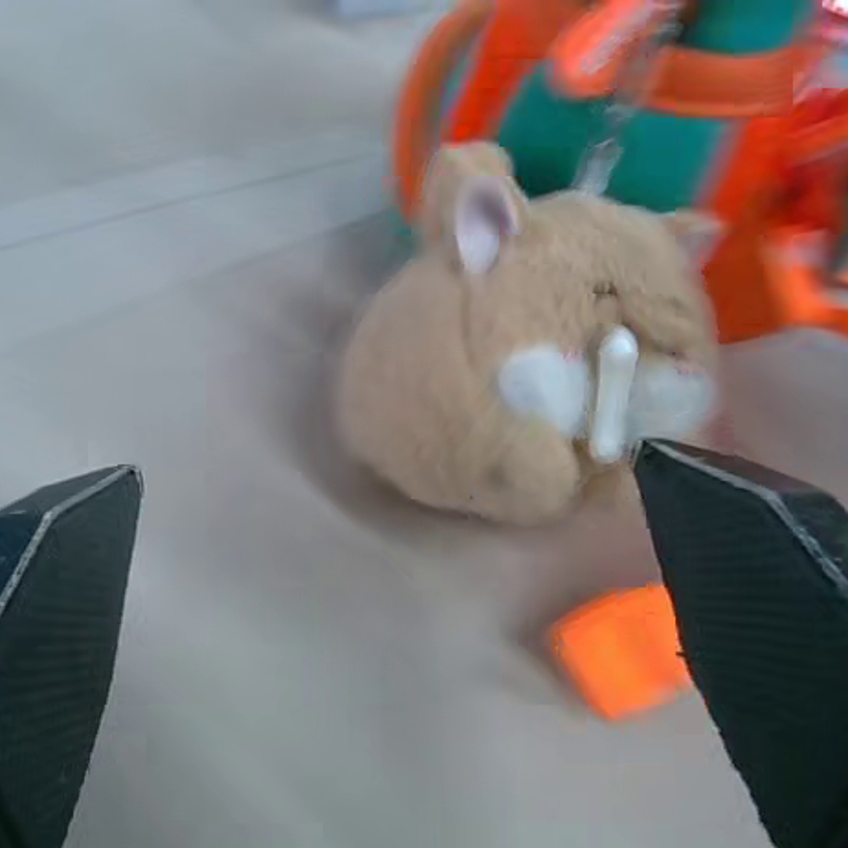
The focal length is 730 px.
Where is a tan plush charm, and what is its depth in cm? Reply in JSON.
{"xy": [540, 340], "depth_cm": 14.7}
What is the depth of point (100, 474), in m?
0.097
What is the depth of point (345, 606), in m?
0.155
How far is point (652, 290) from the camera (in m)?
0.151
